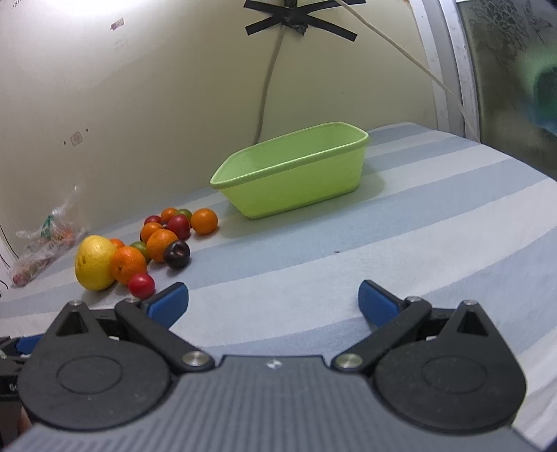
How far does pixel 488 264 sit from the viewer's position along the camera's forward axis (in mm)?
118

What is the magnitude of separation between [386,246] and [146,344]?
0.526 feet

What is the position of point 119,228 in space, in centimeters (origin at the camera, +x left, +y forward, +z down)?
(32.7, 46.5, 1.1)

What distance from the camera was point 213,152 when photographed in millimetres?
462

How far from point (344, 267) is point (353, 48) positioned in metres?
0.424

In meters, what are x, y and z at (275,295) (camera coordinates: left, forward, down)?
(0.000, 0.168, 0.048)

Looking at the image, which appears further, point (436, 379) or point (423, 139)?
point (423, 139)

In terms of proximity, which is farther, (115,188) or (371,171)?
(115,188)

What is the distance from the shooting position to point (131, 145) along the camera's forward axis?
43.7 centimetres

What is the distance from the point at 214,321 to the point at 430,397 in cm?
15.0

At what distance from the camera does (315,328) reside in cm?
13.3

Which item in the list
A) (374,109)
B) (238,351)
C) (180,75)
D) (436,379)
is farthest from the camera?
(374,109)

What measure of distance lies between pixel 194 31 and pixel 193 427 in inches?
20.07

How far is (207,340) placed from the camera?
5.90 inches

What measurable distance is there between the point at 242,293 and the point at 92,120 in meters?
0.494

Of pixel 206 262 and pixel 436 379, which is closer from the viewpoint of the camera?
pixel 436 379

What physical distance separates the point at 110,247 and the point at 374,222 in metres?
0.270

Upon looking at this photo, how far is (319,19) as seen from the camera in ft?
1.140

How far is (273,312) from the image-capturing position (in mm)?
155

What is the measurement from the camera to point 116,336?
7.4 cm

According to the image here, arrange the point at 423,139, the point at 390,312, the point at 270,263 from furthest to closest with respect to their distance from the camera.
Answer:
the point at 423,139 > the point at 270,263 > the point at 390,312

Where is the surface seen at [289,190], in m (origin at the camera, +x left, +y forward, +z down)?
(-0.012, 0.238, -0.031)

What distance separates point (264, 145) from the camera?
377 mm
